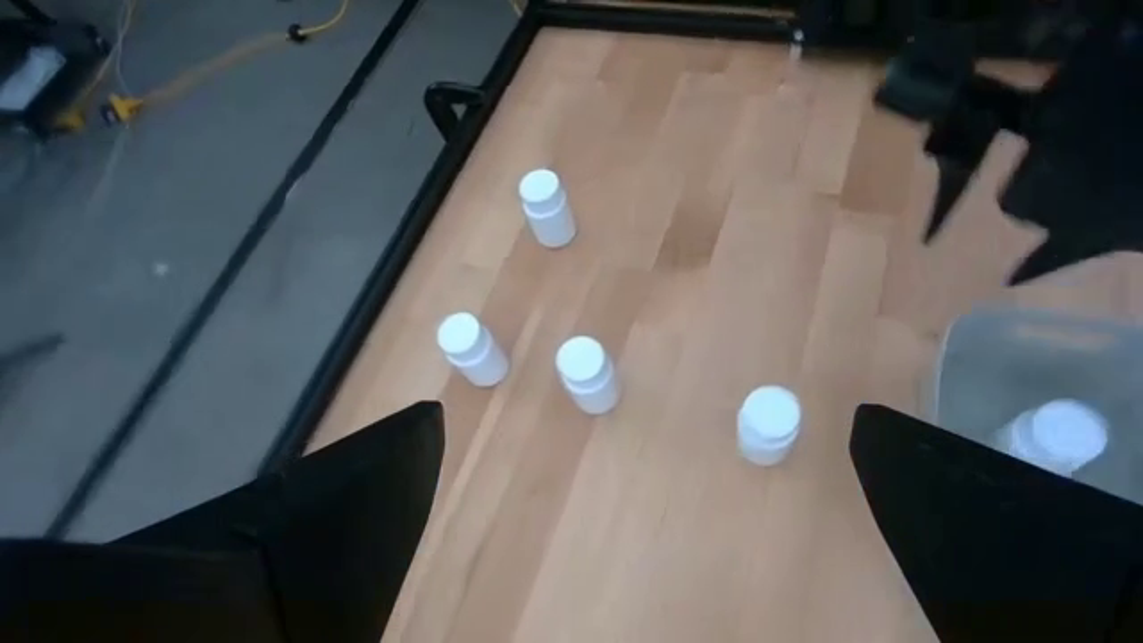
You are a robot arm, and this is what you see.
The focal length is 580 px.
Operator: Measured from the camera's view, what's the offset of the bottle located at column 474, row 354 from the cap located at column 542, row 190 in left/right, up/down and forward/back?
Robot: Left 5.1 centimeters / down 14.2 centimeters / back 4.8 centimeters
Operator: Hey, quick question: would the bottle be too wide for the gripper if the fingers open to 8.3 centimeters?
Robot: No
